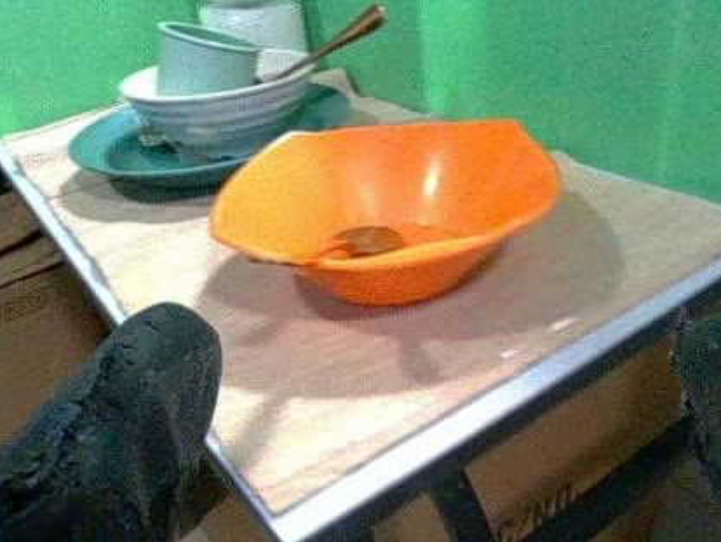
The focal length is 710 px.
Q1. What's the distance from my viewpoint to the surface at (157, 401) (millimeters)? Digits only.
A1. 80

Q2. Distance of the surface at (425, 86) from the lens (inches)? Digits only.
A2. 23.4

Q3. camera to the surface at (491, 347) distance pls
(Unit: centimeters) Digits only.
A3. 31.9

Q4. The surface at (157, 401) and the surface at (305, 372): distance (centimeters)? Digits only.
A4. 24.5

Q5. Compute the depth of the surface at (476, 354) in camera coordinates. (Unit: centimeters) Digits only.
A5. 31.6

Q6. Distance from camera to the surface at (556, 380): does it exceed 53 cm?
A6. No

